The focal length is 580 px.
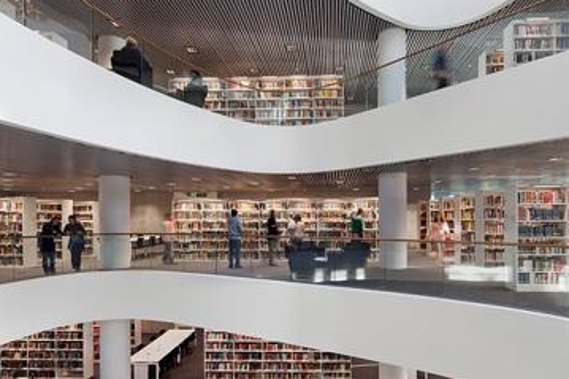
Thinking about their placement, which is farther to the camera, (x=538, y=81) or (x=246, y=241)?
(x=246, y=241)

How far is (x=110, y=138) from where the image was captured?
5775 mm

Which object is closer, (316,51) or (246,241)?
(246,241)

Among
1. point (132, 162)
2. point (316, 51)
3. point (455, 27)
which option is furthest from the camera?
point (316, 51)

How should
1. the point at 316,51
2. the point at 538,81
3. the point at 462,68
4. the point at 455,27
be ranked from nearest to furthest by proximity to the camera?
the point at 538,81, the point at 462,68, the point at 455,27, the point at 316,51

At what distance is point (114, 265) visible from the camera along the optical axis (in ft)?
26.6

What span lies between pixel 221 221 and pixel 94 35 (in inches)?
347

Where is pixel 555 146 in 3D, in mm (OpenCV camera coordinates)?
(2618, -412, 5508)

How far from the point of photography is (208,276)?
795cm

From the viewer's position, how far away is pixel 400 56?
8.76 metres

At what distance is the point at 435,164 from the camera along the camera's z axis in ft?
23.7

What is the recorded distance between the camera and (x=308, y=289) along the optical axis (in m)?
7.21

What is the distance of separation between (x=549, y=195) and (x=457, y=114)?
2614 mm

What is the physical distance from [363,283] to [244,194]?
762 cm

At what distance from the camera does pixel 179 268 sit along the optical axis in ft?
26.8

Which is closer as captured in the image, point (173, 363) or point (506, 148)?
point (506, 148)

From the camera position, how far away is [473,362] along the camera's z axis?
5573 mm

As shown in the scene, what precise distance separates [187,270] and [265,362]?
4.31m

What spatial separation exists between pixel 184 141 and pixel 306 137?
197cm

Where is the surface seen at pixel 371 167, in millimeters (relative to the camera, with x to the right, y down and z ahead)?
(1153, -285, 7647)

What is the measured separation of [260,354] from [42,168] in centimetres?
575

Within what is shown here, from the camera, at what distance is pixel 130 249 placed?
821 cm

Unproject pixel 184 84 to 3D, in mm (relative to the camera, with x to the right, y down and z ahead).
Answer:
(-1213, -1270, 7372)
